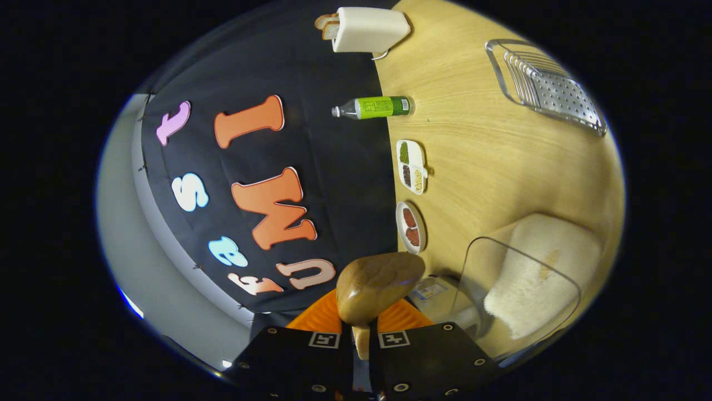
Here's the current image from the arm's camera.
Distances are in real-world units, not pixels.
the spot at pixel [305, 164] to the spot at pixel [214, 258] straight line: 90.1 centimetres.
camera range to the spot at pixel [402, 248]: 82.4 centimetres.
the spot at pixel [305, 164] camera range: 67.6 centimetres.
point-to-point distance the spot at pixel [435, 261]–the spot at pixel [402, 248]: 32.3 centimetres.
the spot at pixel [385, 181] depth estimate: 77.8 centimetres.
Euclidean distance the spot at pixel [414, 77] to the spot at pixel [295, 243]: 90.5 centimetres.
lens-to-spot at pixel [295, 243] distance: 83.9 centimetres.
